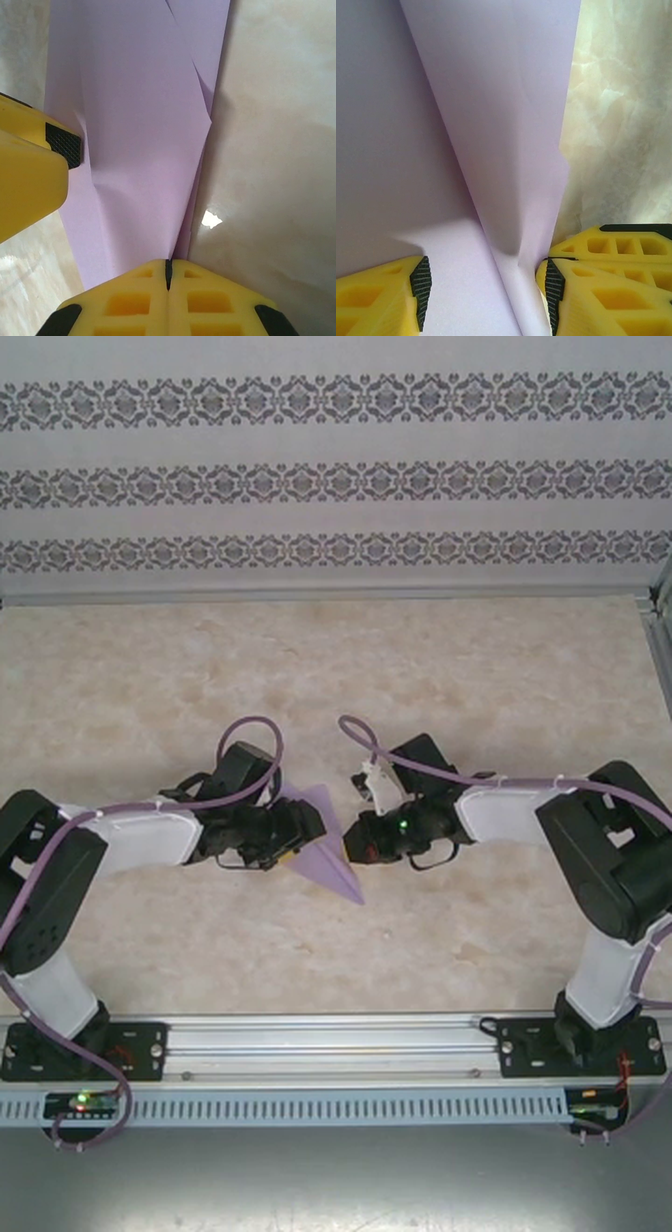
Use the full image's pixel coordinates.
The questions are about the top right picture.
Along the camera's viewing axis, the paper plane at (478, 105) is 3.4 inches out.
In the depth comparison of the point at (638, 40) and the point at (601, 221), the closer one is the point at (638, 40).
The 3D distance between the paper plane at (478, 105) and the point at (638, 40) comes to 4.0 inches.
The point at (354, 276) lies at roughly 2.8 inches from the camera.
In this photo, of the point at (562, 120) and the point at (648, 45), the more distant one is the point at (648, 45).
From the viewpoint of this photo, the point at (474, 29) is 3.0 inches away.
